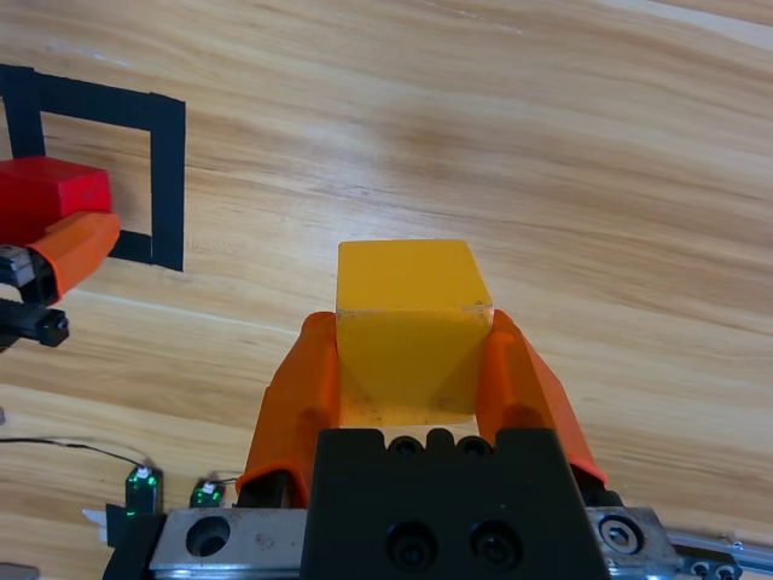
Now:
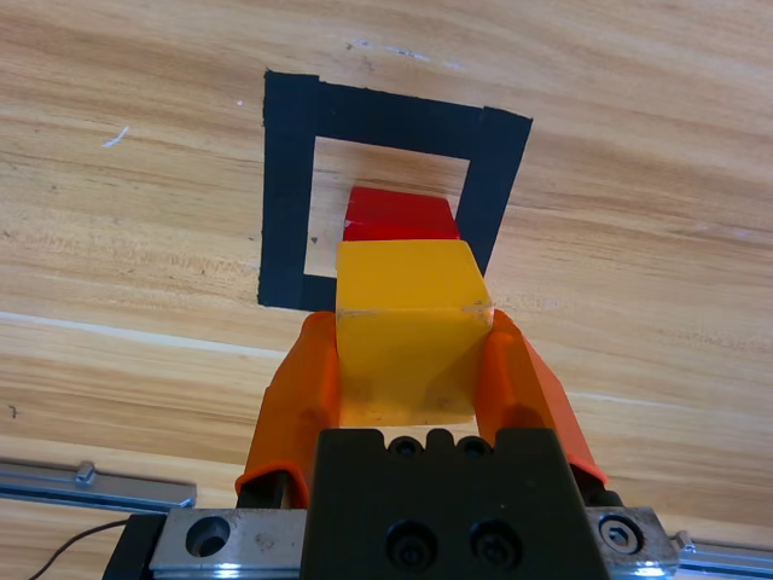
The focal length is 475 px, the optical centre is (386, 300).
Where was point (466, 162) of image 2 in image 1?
[148, 133]
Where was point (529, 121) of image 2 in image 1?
[183, 103]
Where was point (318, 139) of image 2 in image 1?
[42, 113]
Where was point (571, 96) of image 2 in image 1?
[207, 85]
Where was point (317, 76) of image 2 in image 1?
[32, 68]
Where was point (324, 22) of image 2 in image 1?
[28, 30]
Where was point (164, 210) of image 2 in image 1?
out of view
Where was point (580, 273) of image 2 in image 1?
[254, 223]
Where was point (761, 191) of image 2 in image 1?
[366, 159]
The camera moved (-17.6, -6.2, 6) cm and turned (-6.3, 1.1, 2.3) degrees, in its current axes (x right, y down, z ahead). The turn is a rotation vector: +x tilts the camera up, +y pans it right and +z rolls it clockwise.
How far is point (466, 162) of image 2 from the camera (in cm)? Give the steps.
Match in image 1: (148, 133)
Lens distortion: small
Without the rotation = (148, 133) rotated by (6.3, -1.1, -2.3) degrees = (117, 80)
Parallax in x = 117 - 466 = -349 px
Pixels from centre = 117 - 386 = -269 px
Depth = (focal length * move right - pixels from centre * move ahead) / parallax = (475 * (-17.6) - (-269) * 6) / (-349) = (-8360 - (-1614)) / (-349) = -6746 / (-349) = 19.3 cm
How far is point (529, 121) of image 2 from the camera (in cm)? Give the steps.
Match in image 1: (183, 103)
Lens distortion: small
Without the rotation = (183, 103) rotated by (6.3, -1.1, -2.3) degrees = (152, 46)
Parallax in x = 152 - 529 = -377 px
Pixels from centre = 152 - 386 = -234 px
Depth = (focal length * move right - pixels from centre * move ahead) / parallax = (475 * (-17.6) - (-234) * 6) / (-377) = (-8360 - (-1404)) / (-377) = -6956 / (-377) = 18.5 cm
